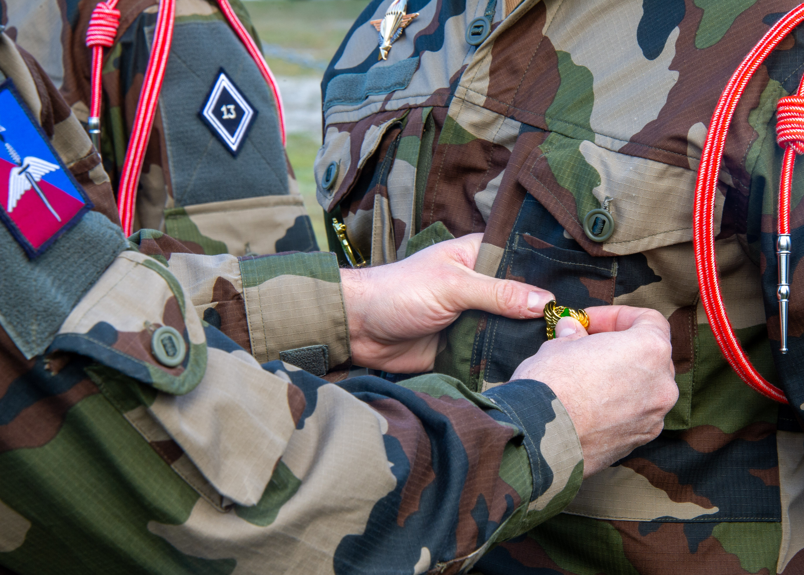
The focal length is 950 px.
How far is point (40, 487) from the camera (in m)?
0.627
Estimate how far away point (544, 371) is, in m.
0.796
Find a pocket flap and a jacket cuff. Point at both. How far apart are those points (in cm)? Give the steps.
Pocket flap: at (620, 181), depth: about 80.3 cm
Jacket cuff: at (543, 442), depth: about 75.4 cm
Offset in the image plane: about 22.6 cm
Depth offset = 80.3 - 75.4 = 4.9 cm
Distance = sqrt(offset in the image plane^2 + depth offset^2) = sqrt(22.6^2 + 4.9^2) = 23.1 cm
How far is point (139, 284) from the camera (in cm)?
67.2
